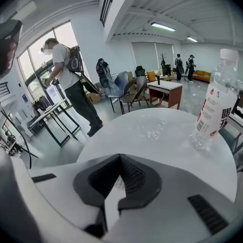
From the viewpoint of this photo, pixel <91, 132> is 4 feet away.
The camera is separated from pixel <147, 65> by 11 feet.
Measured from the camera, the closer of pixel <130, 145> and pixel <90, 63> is pixel <130, 145>.
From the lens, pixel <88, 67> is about 9 feet away.
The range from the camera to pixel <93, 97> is 9 feet.
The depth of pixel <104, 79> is 8 feet.
